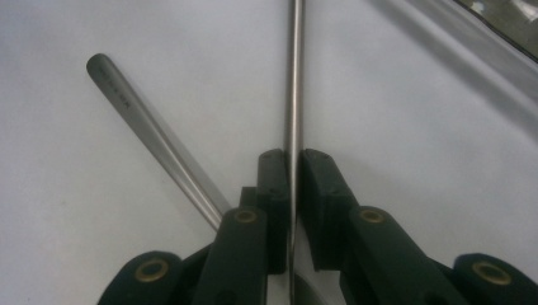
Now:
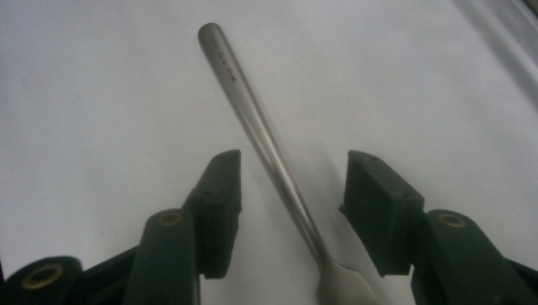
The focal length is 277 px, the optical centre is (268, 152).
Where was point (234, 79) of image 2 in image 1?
[128, 105]
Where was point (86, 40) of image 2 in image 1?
out of view
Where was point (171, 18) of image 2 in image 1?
[59, 59]
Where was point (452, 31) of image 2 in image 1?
[331, 0]
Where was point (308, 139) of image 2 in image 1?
[215, 145]
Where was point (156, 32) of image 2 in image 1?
[47, 77]
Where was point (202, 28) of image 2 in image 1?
[89, 61]
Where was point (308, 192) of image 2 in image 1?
[226, 199]
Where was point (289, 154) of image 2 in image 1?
[199, 165]
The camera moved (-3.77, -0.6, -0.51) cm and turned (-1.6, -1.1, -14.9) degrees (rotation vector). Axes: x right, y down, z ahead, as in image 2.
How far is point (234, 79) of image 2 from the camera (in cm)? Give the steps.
Match in image 1: (128, 105)
Lens distortion: small
With the camera's turn undone = (128, 105) rotated by (1.6, 1.1, 14.9) degrees = (151, 64)
Shift in x = 151 - 234 = -83 px
Pixels from centre = 151 - 268 = -117 px
Depth = (focal length * move right - pixels from centre * move ahead) / shift = (277 * (-3.77) - (-117) * (-0.51)) / (-83) = (-1044.29 - 59.67) / (-83) = -1103.96 / (-83) = 13.3 cm
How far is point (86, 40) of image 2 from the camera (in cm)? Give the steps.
Match in image 1: out of view, so can't triangulate
Depth by eye ≈ 15.3 cm
